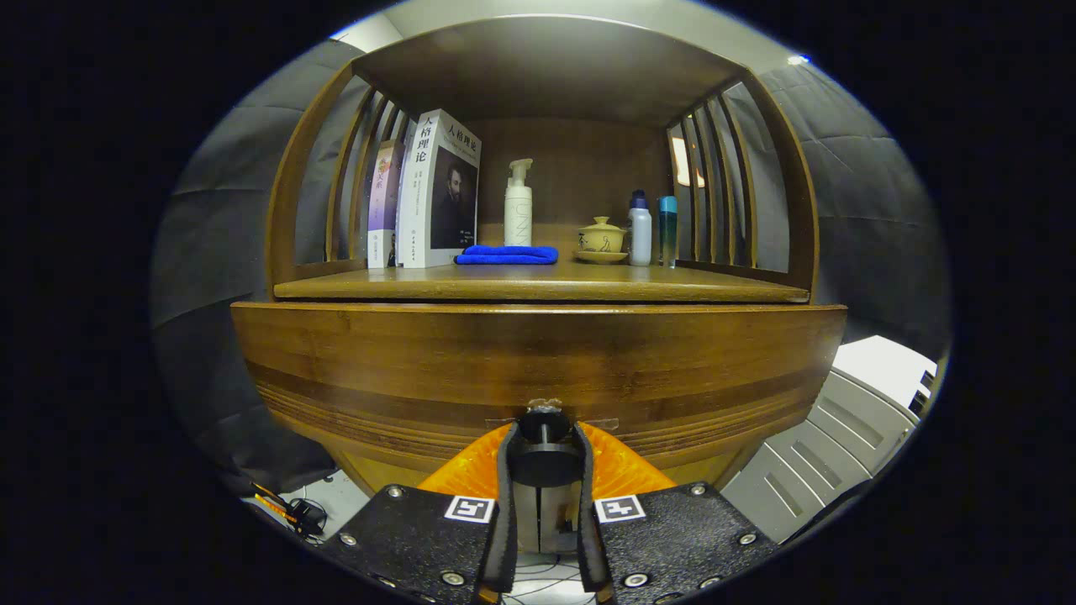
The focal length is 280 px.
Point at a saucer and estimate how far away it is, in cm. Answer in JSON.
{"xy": [599, 257], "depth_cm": 40.1}
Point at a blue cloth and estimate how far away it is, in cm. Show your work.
Location: (480, 255)
Edges: (459, 255), (557, 255)
Span in pixels = 557 - 459 = 98 px
Actual span ≈ 14.0 cm
Distance from the camera = focal length · actual span / span in pixels = 280 · 14.0 / 98 = 40.0 cm
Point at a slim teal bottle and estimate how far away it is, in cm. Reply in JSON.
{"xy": [667, 217], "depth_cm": 41.2}
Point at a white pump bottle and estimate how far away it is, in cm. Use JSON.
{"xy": [517, 194], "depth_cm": 38.9}
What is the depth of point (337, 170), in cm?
22.3
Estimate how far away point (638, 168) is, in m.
0.469
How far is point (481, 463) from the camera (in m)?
0.101
